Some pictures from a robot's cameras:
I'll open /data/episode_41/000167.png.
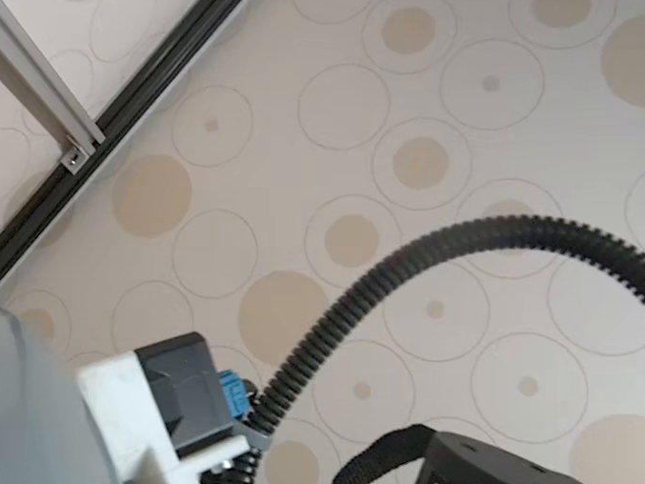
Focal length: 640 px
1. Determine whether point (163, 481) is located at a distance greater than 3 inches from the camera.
Yes.
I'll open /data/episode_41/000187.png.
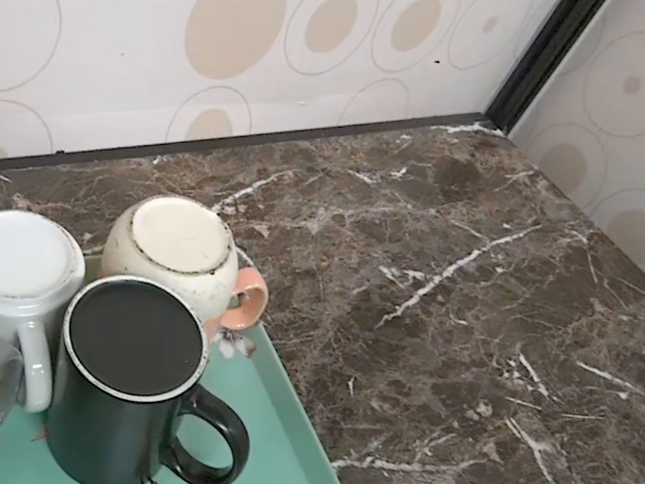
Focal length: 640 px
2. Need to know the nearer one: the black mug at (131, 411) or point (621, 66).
The closer one is the black mug at (131, 411).
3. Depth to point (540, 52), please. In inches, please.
34.8 inches or so.
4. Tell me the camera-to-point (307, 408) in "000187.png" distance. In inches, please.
It's 18.6 inches away.
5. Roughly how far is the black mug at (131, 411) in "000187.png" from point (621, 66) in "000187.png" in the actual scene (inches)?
I get 28.6 inches.
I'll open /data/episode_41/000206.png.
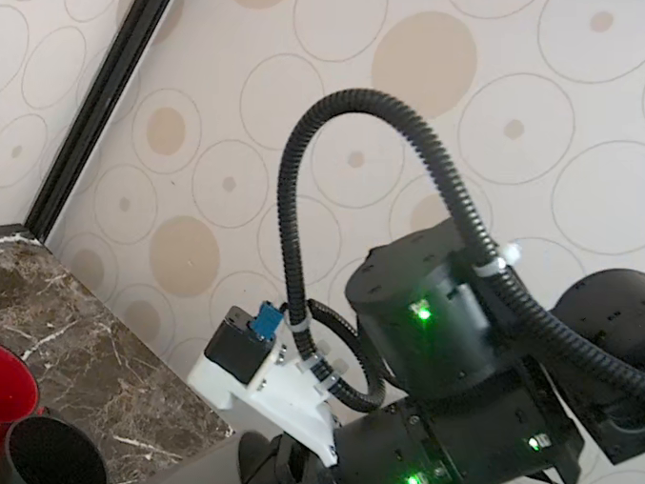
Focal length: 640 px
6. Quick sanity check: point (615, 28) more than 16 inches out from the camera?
Yes.
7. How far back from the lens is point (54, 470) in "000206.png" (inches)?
Looks like 17.1 inches.
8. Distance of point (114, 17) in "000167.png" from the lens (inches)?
I'd say 27.9 inches.
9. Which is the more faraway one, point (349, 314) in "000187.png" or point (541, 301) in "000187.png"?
point (541, 301) in "000187.png"
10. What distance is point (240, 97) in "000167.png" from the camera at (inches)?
32.3 inches.
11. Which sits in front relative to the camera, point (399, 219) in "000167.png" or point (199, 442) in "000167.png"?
It's point (199, 442) in "000167.png".
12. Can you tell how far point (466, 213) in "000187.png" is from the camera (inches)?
Somewhere near 28.5 inches.
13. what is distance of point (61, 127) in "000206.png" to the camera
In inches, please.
The camera is 32.1 inches from point (61, 127) in "000206.png".
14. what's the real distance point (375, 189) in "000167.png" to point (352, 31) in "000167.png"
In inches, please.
Somewhere around 7.5 inches.
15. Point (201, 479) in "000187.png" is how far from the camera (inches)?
Depth: 14.3 inches.
